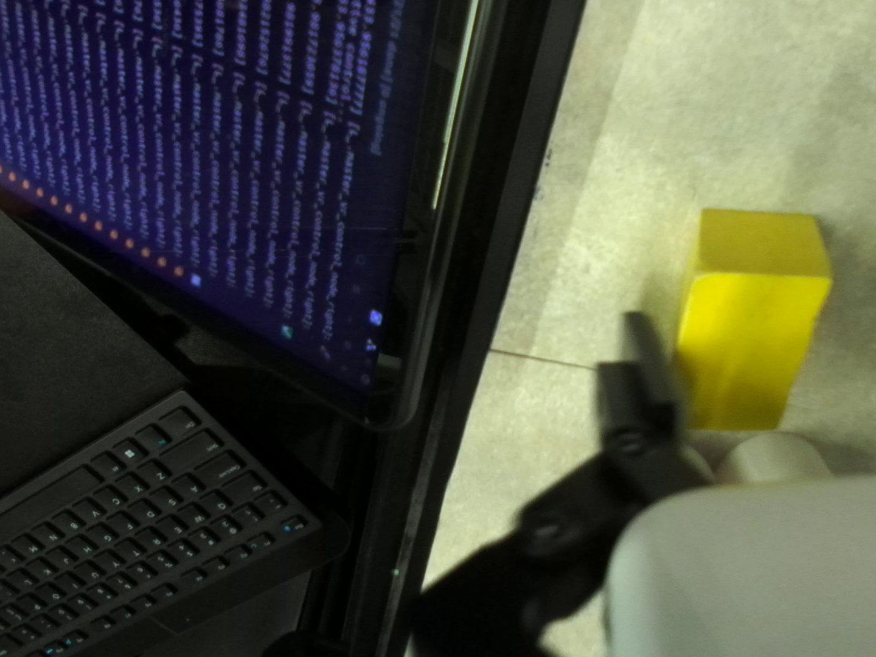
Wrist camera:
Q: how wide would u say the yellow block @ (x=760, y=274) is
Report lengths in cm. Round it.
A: I'd say 3cm.
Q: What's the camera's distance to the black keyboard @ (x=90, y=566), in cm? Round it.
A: The black keyboard @ (x=90, y=566) sits about 44cm away.
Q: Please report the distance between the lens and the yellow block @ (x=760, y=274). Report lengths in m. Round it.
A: Approximately 0.13m.
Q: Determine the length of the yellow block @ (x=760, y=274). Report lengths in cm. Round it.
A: Roughly 5cm.
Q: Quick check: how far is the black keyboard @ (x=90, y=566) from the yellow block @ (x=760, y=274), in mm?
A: About 492mm apart.
